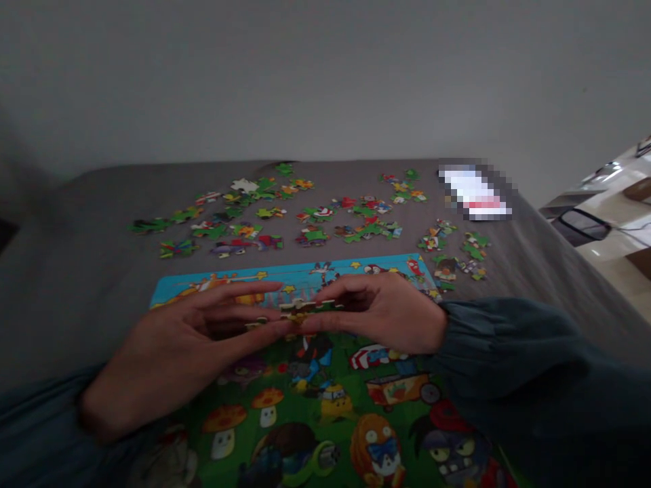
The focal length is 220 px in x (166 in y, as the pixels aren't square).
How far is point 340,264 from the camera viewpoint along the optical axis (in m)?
0.27

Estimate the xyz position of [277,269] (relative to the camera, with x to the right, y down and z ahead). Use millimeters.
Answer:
(-54, 40, 267)

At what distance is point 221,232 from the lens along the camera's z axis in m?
0.30

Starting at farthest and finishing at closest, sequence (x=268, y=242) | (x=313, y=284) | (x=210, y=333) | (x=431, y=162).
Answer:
(x=431, y=162), (x=268, y=242), (x=313, y=284), (x=210, y=333)

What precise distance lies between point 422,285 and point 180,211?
332mm

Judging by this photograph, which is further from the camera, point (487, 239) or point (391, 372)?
point (487, 239)

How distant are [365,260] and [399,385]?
0.17 metres

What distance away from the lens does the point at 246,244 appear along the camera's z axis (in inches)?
11.38

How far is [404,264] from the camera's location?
26.6 cm

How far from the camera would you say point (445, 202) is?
1.100 ft

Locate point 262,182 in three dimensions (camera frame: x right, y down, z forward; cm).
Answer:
(-9.5, -12.6, 35.7)

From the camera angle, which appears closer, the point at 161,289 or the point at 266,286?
the point at 266,286

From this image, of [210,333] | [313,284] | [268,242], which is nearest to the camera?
[210,333]

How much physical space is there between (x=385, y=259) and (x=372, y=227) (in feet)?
0.22

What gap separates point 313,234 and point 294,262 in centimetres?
5.6

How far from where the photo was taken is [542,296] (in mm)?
233

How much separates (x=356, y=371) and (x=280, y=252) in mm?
185

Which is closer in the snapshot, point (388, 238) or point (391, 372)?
point (391, 372)

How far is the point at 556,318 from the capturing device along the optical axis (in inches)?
5.40

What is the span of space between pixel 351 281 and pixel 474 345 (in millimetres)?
105

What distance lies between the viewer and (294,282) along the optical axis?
0.25m

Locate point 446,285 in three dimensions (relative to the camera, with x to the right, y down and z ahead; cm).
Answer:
(15.0, 7.0, 25.0)

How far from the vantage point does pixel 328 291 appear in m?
0.18
